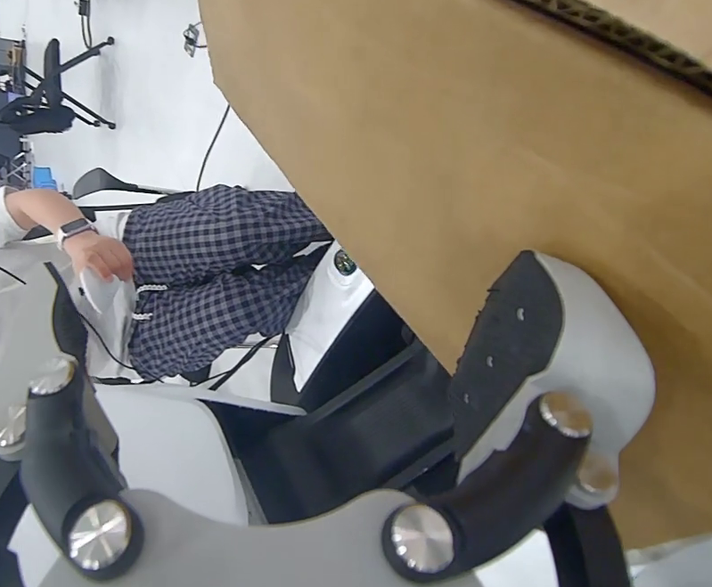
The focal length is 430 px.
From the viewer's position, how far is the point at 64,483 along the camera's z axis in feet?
0.205

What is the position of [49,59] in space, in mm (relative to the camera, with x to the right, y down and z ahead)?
(-1922, -1465, 2219)

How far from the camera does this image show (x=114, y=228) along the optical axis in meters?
0.847

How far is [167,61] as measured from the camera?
192.0 centimetres

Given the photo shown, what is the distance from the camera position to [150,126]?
2.122 meters

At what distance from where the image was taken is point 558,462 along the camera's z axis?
74 mm

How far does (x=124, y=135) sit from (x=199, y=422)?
8.600 feet

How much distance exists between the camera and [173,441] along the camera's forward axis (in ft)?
1.172

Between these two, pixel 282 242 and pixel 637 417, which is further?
pixel 282 242

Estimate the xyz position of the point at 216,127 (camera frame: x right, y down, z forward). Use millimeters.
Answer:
(-593, -698, 1679)

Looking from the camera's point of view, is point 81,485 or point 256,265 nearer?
point 81,485

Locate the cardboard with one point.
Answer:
[437, 102]

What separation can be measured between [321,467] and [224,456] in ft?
1.209

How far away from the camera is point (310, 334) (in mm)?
862

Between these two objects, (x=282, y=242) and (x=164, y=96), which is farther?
(x=164, y=96)

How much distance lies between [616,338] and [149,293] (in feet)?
3.006

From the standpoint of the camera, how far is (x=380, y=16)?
0.113m
